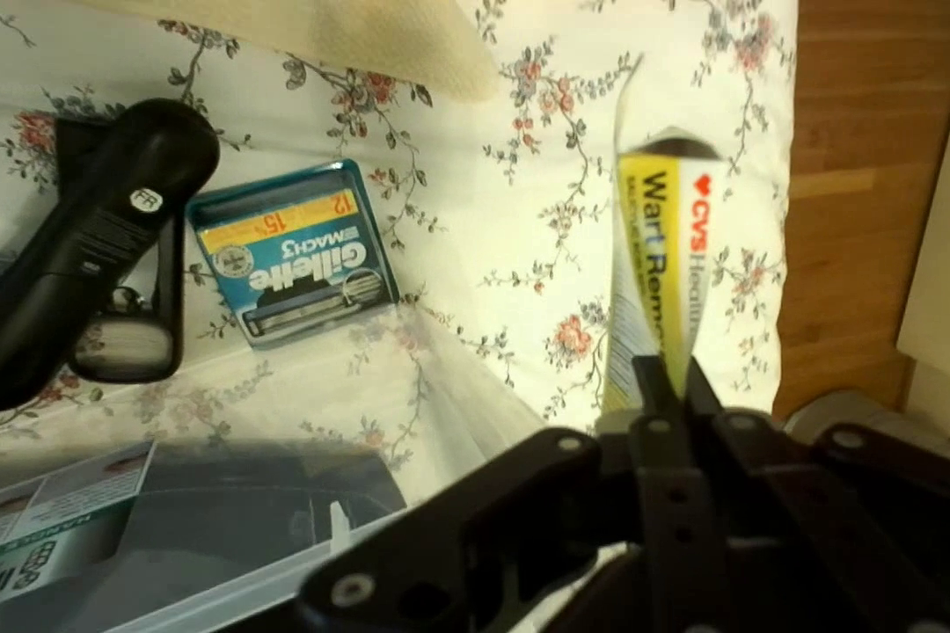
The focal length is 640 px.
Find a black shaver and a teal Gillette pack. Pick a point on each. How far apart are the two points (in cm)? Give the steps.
Black shaver: pixel (154, 161), depth: about 33.1 cm
Teal Gillette pack: pixel (287, 231), depth: about 37.5 cm
Difference across the image: about 5.8 cm
Depth difference = 37.5 - 33.1 = 4.4 cm
Distance = sqrt(difference across the image^2 + depth difference^2) = sqrt(5.8^2 + 4.4^2) = 7.3 cm
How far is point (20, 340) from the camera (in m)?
0.333
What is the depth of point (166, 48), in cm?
34.9
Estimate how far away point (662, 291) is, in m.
0.153
